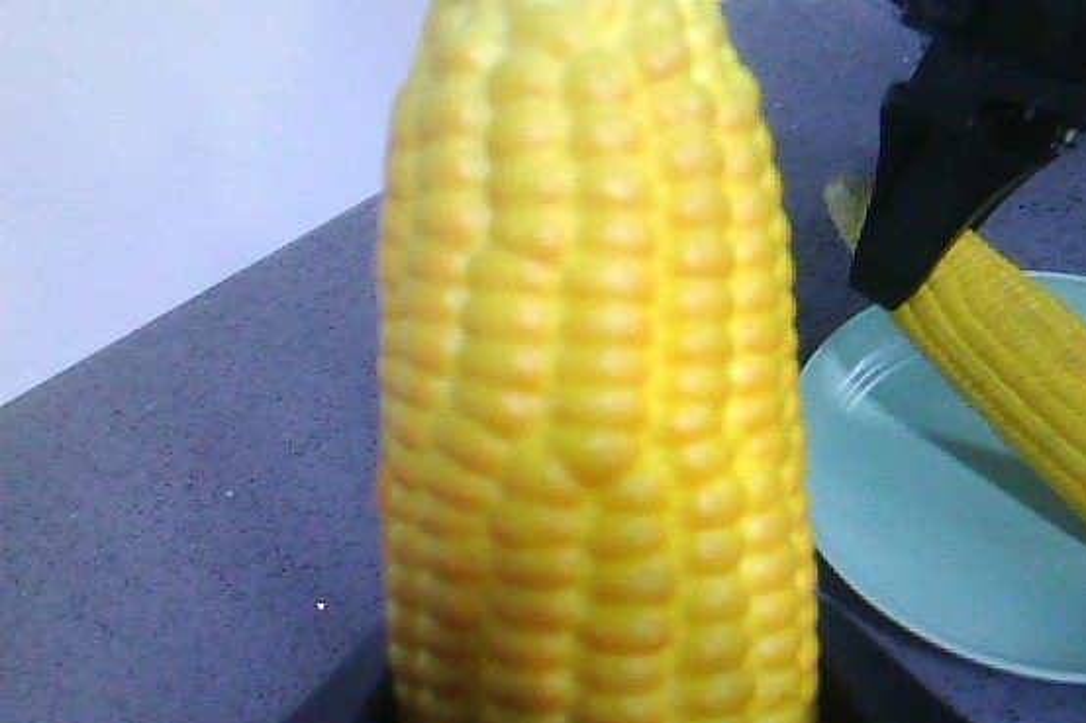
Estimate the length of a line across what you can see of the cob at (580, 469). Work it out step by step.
Physical span ≈ 4.3 cm
Opposite edges: (380, 475), (800, 463)
Span in the image = √((800 - 380)² + (475 - 463)²) = 420 px
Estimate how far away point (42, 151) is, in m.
0.48
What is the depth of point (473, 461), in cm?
8.9
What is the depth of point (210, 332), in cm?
54.9
